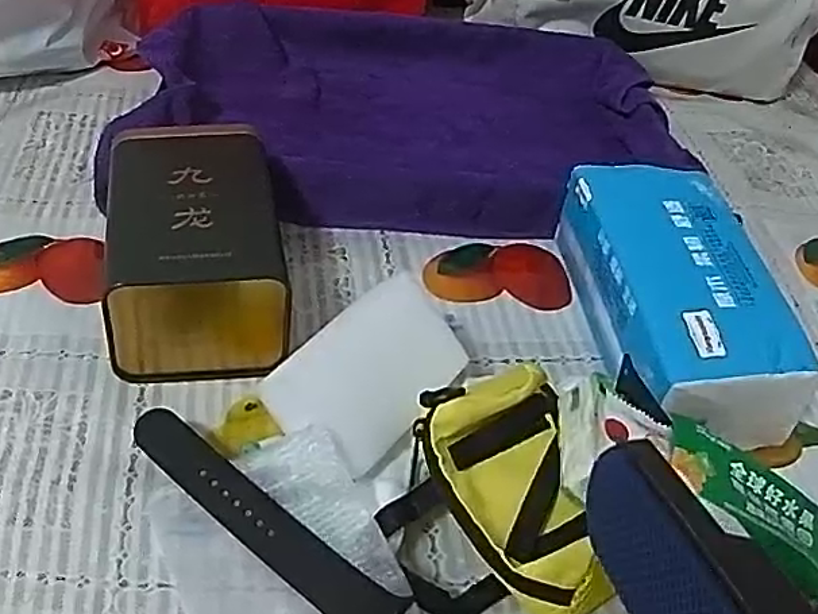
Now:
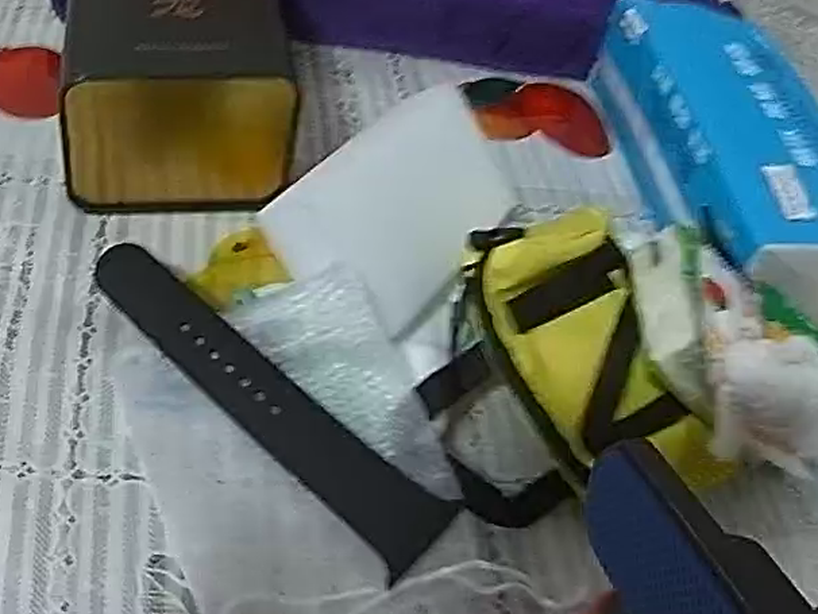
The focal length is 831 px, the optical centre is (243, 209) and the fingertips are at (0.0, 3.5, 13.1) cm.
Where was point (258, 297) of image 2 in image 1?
[260, 447]
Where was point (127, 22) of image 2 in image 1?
[153, 234]
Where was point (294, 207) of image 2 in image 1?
[282, 382]
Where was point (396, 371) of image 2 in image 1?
[361, 502]
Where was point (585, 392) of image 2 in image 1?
[512, 514]
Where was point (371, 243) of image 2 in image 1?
[342, 407]
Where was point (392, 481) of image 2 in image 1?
[359, 583]
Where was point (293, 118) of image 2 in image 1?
[287, 305]
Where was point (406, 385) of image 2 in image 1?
[370, 512]
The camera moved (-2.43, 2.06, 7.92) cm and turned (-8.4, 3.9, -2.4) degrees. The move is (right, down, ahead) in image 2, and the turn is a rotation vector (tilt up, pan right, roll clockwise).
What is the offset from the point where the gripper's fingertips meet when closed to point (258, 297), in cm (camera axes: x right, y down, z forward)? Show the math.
Match in image 1: (260, 447)
Lens distortion: small
With the camera's turn undone = (260, 447) rotated by (8.4, -3.9, 2.4) degrees = (196, 319)
Shift in x = 196 - 258 = -62 px
Pixels from centre = 196 - 243 = -47 px
Depth = (focal length × move right - pixels from centre × move ahead) / shift = (831 × (-2.43) - (-47) × 7.92) / (-62) = (-2019.33 - (-372.24)) / (-62) = -1647.09 / (-62) = 26.6 cm
Right of the camera = (x - centre x) × depth / focal length = (258 - 243) × 26.6 / 831 = 0.5 cm
Down from the camera = (y - centre y) × depth / focal length = (297 - 209) × 26.6 / 831 = 2.8 cm
From the fingertips = (right, down, depth) - fingertips = (0.5, 2.8, 26.6) - (0.0, 3.5, 13.1) = (0.5, -0.7, 13.5) cm
Would closing now pinch that exact spot? no
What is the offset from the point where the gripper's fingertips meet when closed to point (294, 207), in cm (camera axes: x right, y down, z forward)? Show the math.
Match in image 1: (282, 382)
Lens distortion: small
With the camera's turn undone = (282, 382) rotated by (8.4, -3.9, 2.4) degrees = (221, 258)
Shift in x = 221 - 294 = -73 px
Pixels from centre = 221 - 243 = -22 px
Depth = (focal length × move right - pixels from centre × move ahead) / shift = (831 × (-2.43) - (-22) × 7.92) / (-73) = (-2019.33 - (-174.24)) / (-73) = -1845.09 / (-73) = 25.3 cm
Right of the camera = (x - centre x) × depth / focal length = (294 - 243) × 25.3 / 831 = 1.6 cm
Down from the camera = (y - centre y) × depth / focal length = (207 - 209) × 25.3 / 831 = -0.1 cm
From the fingertips = (right, down, depth) - fingertips = (1.6, -0.1, 25.3) - (0.0, 3.5, 13.1) = (1.6, -3.6, 12.2) cm
Would closing now pinch that exact spot? no
